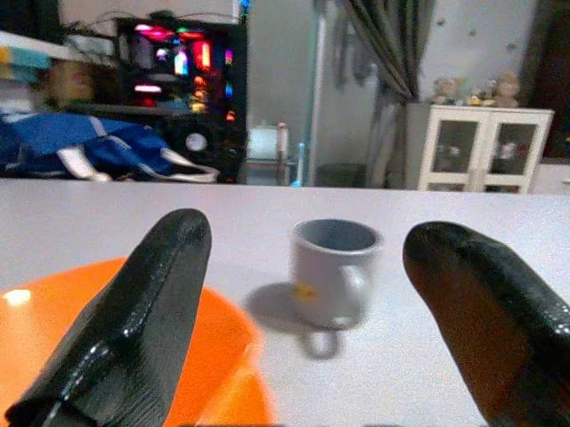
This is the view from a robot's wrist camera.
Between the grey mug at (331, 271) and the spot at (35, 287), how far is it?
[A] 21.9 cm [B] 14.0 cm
A
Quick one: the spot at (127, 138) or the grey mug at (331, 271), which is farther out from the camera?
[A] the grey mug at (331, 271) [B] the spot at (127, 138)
B
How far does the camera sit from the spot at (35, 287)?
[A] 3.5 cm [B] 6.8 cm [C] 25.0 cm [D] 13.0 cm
C
